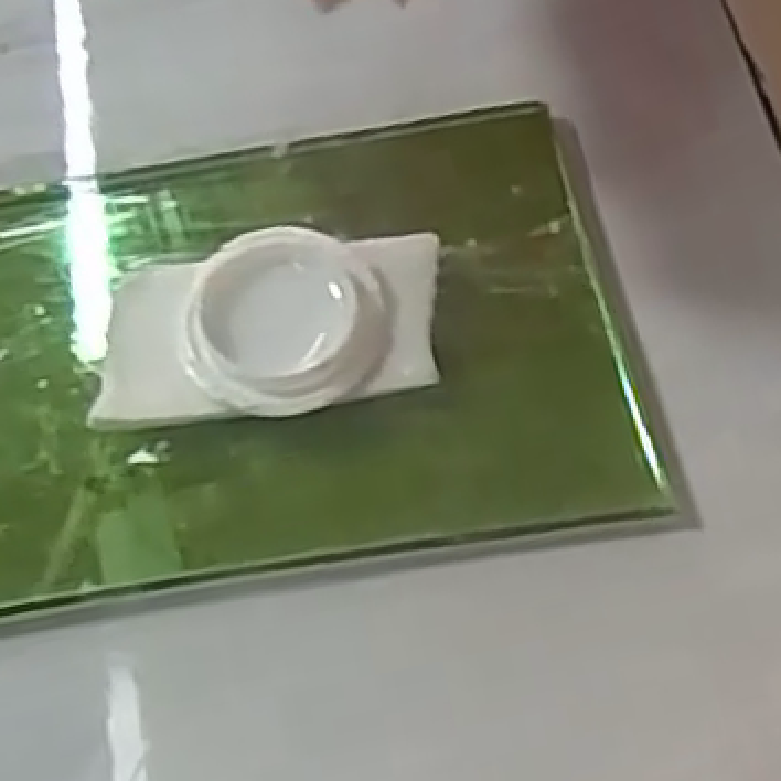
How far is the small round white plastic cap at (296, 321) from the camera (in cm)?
17.5
